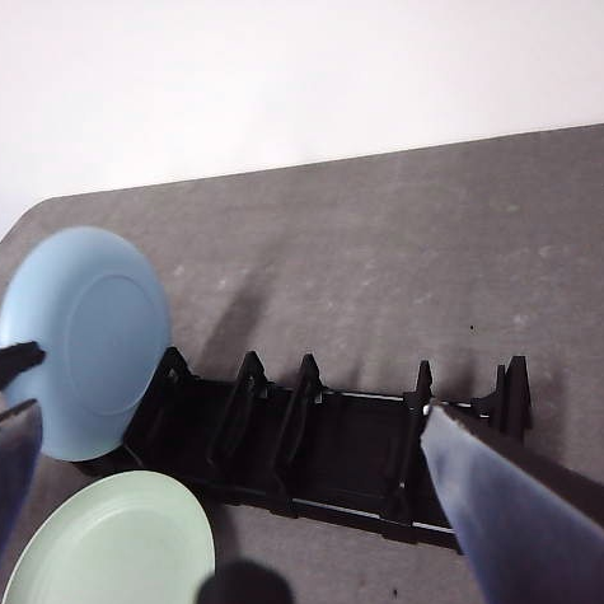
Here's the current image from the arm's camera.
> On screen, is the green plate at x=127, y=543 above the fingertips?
No
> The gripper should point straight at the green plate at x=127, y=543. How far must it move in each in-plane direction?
96 millimetres left; 317 millimetres down
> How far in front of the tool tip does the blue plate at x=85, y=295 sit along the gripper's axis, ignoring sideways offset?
297 millimetres
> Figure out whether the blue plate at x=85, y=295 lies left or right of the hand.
Left
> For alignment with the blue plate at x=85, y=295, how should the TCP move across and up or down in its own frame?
114 millimetres left; 81 millimetres down
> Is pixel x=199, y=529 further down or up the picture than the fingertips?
Down
